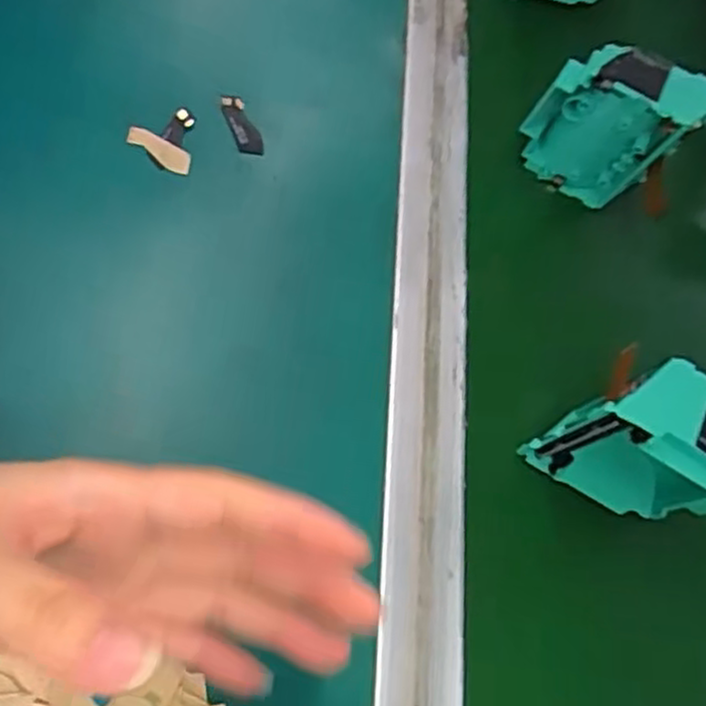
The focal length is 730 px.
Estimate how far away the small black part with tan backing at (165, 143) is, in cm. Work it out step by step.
Opposite edges: (128, 128), (192, 127)
Real size ≈ 3.4 cm
Apparent size = √((192 − 128)² + (128 − 127)²) = 64 px
Depth = focal length × real size / apparent size = 730 × 3.4 / 64 = 38.8 cm
